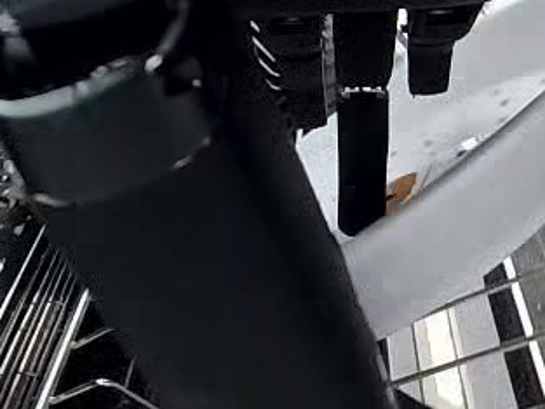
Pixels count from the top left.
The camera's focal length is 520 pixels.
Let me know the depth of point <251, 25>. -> 2.7 in
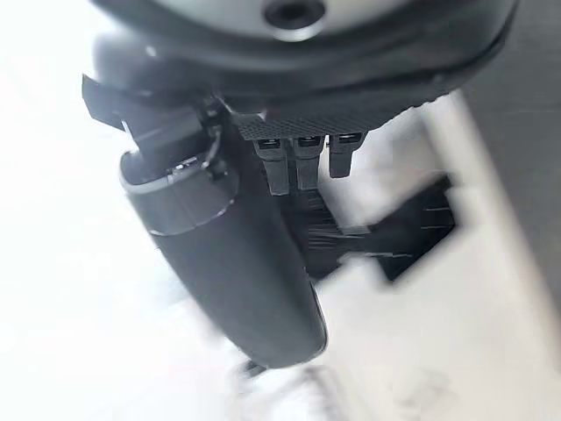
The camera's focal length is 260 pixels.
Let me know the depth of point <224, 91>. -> 1.9 in
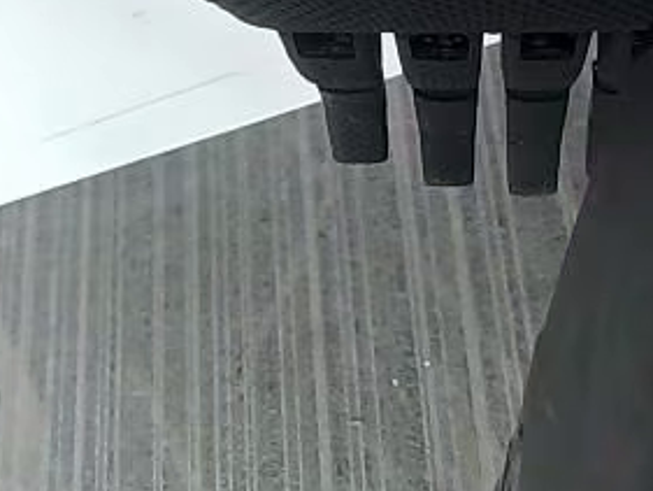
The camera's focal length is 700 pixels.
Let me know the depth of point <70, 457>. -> 29.9 in
